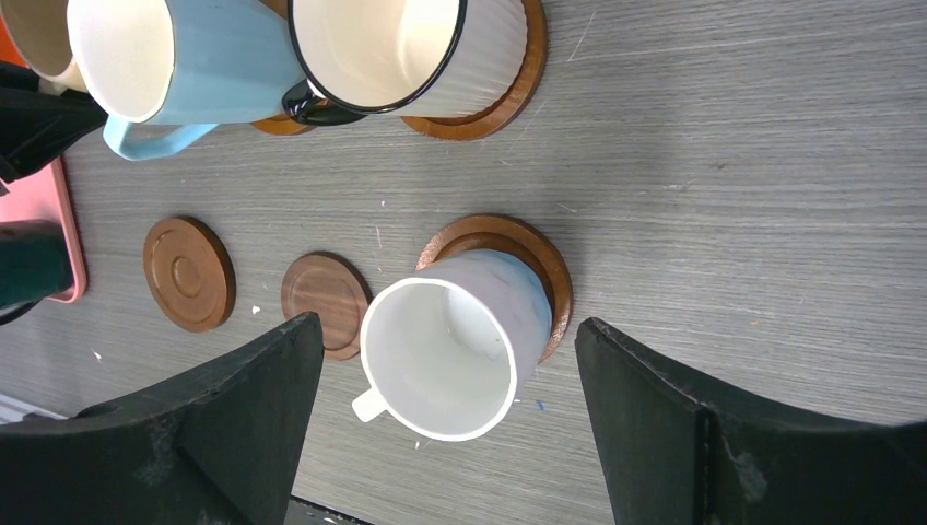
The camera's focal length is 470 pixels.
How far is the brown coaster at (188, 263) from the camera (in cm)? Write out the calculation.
Physical size ~ 10.7 cm
Opposite edges: (171, 217), (208, 329)
Size in pixels = sqrt((208 - 171)**2 + (329 - 217)**2) = 118 px
Distance from the camera = focal length * physical size / size in pixels = 470 * 10.7 / 118 = 42.6 cm
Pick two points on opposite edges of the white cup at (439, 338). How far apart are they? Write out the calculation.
Physical size ~ 9.2 cm
Opposite edges: (364, 320), (537, 363)
Size in pixels = sqrt((537 - 364)**2 + (363 - 320)**2) = 178 px
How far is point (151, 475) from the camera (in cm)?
6.5
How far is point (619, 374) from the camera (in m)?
0.111
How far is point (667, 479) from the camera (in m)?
0.086
